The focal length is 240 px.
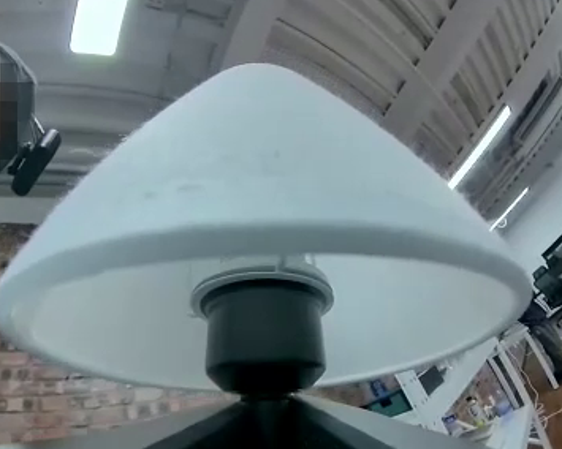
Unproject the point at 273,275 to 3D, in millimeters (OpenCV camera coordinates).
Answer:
(-3, 20, 93)

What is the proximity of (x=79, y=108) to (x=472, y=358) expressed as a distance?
2.991 metres

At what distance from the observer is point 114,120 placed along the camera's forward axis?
1685 millimetres

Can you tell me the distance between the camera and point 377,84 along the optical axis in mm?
2366

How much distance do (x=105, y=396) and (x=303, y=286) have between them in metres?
1.177

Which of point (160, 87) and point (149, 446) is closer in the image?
point (149, 446)

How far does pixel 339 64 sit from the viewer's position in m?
2.095

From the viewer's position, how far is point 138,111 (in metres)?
1.732

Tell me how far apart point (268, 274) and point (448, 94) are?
142.15 inches

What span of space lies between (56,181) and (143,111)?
3.383 ft

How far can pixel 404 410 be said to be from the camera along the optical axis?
57.3 cm

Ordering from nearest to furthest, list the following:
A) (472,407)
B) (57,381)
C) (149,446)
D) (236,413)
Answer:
(149,446)
(236,413)
(57,381)
(472,407)

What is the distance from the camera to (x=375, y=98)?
2479 mm

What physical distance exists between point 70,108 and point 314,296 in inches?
91.48

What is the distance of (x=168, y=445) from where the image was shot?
0.158ft

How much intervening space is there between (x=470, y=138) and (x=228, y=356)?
4.651 m

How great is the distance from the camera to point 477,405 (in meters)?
0.946

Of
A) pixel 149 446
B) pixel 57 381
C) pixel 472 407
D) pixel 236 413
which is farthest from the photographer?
pixel 472 407

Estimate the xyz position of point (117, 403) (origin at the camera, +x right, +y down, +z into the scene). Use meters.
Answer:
(-0.694, 0.724, 0.696)

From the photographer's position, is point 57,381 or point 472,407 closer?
point 57,381

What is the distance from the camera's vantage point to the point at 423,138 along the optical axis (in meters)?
2.950

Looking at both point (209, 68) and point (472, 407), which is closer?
point (472, 407)

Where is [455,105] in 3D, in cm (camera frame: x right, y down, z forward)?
(223.5, -164.4, 271.5)
